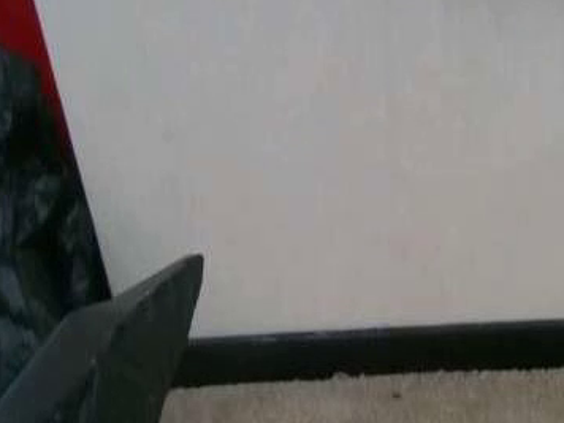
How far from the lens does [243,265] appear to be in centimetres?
59.1

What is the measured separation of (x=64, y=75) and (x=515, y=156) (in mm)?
454

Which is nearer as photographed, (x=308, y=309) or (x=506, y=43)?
(x=506, y=43)

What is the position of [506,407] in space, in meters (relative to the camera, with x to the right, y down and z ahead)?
(0.252, 0.166, 0.538)

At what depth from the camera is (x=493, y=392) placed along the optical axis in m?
0.557

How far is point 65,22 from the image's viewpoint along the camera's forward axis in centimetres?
53.3

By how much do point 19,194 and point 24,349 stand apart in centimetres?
12.8

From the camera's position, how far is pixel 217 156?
0.553 metres

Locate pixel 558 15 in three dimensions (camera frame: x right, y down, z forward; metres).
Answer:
(0.255, -0.137, 0.455)

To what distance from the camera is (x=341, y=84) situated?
50.8 centimetres

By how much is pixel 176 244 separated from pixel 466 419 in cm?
35.5

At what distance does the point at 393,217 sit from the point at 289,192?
0.373ft

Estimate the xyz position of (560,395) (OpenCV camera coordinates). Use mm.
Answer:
(317, 157, 537)

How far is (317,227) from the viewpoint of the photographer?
563mm

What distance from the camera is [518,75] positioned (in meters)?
0.478

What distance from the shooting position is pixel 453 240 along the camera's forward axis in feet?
1.786

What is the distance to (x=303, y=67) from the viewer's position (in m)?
0.509

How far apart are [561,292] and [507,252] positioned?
7.8 cm

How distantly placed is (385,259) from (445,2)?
0.210 meters

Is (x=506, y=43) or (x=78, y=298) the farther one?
(x=78, y=298)
